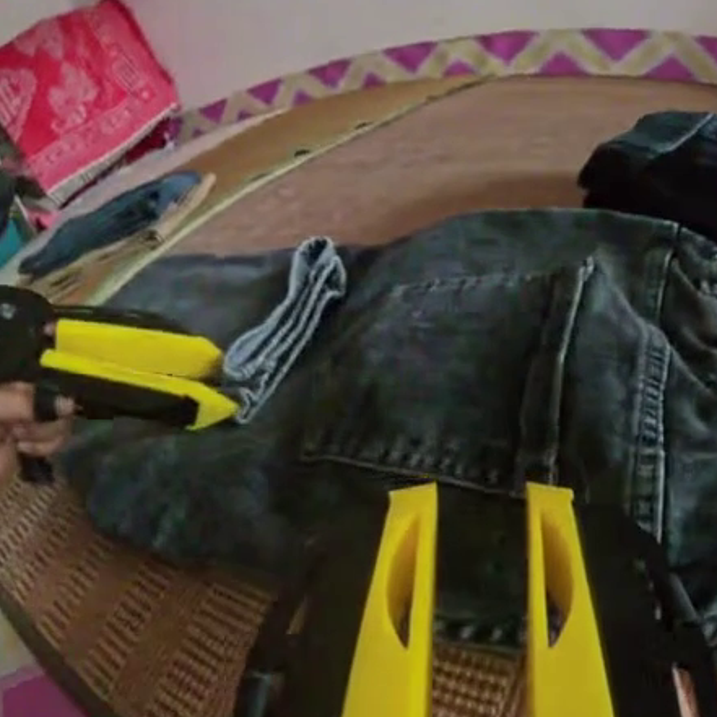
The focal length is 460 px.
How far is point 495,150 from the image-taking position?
2.383 ft

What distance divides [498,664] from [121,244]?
2.832ft

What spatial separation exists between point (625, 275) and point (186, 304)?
1.500 ft

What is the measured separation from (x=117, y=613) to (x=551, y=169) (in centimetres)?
68.9

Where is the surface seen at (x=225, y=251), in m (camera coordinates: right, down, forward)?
(-0.190, -0.155, 0.661)

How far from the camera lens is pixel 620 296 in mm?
251

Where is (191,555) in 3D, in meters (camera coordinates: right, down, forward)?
(-0.106, 0.110, 0.257)

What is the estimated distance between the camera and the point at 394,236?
0.52 m

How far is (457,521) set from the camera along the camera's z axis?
0.20 meters

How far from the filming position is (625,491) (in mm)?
168

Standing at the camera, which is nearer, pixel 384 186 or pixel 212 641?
pixel 212 641

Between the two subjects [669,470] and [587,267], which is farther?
[587,267]

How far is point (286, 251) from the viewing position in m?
0.53

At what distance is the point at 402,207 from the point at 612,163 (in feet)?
0.96

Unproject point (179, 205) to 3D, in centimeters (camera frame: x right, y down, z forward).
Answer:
(-34.7, -30.1, 87.4)

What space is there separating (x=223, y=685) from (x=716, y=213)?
0.44m

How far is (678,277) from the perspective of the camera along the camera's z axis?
24.5 centimetres

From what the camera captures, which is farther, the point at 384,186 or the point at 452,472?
the point at 384,186

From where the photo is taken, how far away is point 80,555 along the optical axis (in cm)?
31.0

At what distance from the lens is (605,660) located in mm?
54

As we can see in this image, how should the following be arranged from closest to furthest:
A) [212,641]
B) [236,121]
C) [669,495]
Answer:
[669,495] < [212,641] < [236,121]

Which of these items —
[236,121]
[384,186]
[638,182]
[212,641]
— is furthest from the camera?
[236,121]

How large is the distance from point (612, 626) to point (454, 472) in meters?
0.15
